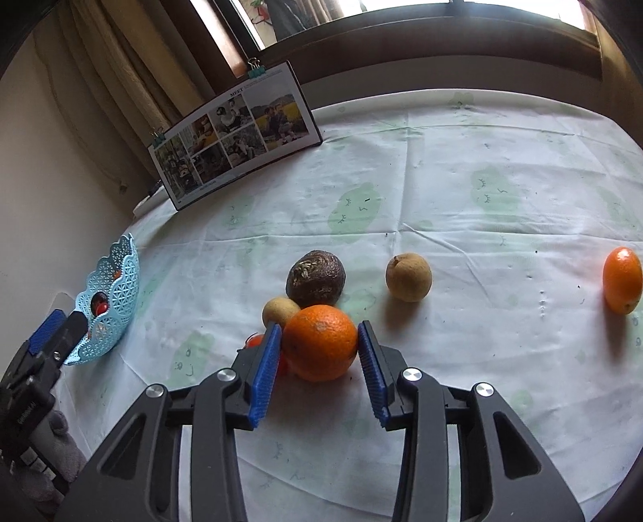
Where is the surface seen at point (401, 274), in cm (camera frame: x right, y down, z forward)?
(4.4, 0.5, 12.7)

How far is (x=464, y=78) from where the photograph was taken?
16.07 inches

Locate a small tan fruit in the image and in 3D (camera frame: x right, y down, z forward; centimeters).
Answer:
(279,311), at (-2.3, 2.7, 14.1)

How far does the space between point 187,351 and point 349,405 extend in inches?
5.52

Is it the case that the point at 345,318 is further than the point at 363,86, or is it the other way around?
the point at 363,86

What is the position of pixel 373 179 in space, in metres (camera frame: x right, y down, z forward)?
(0.053, -0.082, 0.224)

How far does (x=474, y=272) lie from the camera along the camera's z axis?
12.9 centimetres

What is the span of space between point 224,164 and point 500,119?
0.416m

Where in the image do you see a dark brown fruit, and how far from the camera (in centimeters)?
[316,278], 14.7 centimeters

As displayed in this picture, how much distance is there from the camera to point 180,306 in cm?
21.6

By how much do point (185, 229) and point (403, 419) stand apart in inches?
14.38

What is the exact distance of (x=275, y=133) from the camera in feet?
1.071

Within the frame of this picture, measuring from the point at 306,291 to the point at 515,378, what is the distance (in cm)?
12.9

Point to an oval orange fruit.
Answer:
(622, 279)

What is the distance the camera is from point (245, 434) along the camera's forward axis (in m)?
0.118

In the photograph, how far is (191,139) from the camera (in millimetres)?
333

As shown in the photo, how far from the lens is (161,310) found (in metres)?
0.227

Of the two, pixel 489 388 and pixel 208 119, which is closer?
pixel 489 388

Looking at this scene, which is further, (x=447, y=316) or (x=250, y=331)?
(x=250, y=331)

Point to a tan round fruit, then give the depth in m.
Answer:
(408, 277), 0.125 m

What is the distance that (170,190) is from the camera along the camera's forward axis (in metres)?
0.384

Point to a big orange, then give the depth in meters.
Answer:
(320, 349), 0.103 meters

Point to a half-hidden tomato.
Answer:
(252, 341)
